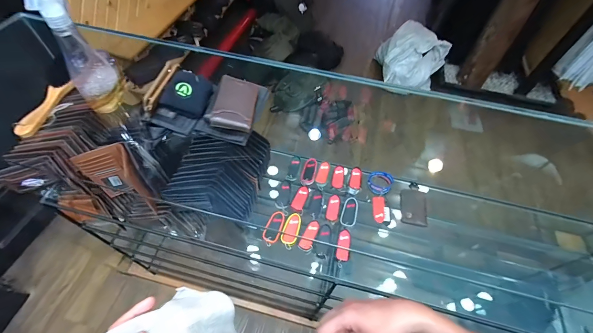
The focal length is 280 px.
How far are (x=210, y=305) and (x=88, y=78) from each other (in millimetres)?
442

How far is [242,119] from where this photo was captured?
47.7 cm

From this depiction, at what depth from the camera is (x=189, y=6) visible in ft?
6.51

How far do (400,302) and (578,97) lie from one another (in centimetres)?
261.8

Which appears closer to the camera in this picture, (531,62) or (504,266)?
(504,266)

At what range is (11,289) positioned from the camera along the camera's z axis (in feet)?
4.59

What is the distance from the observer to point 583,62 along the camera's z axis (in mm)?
1769

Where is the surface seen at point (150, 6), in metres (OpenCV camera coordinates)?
(-0.921, -1.008, 1.744)

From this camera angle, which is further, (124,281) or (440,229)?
(124,281)

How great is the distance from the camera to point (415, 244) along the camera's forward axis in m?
1.31

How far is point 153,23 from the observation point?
1.78 metres

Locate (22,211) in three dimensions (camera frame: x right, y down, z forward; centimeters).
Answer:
(-135.5, 22.3, 136.4)

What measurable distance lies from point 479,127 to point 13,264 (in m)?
3.02

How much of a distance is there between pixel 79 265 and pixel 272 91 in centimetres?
165.2

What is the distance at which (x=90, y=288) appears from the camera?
4.586ft

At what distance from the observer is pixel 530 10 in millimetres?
1785

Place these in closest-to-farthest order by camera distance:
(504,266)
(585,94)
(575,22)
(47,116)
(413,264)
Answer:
(47,116) → (504,266) → (413,264) → (575,22) → (585,94)

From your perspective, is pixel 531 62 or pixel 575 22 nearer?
pixel 575 22

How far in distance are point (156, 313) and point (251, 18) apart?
2762 mm

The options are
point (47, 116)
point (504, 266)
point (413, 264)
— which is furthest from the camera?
point (413, 264)

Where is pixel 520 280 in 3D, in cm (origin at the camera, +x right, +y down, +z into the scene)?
(92.1, 46.9, 113.7)

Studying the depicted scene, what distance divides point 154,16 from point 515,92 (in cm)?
270.2

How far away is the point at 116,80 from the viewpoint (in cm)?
52.9
